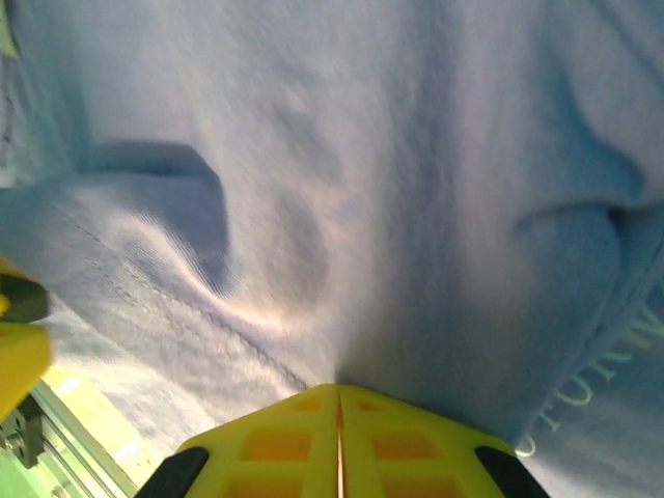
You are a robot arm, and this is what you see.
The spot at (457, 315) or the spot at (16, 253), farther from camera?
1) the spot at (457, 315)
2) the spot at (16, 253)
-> 2
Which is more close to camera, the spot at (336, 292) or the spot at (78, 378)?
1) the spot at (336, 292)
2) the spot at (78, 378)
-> 1
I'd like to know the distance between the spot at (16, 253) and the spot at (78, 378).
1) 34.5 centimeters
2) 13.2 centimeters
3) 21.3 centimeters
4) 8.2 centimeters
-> 2
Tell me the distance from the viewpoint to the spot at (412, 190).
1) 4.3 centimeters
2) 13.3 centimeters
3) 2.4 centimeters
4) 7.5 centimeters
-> 4
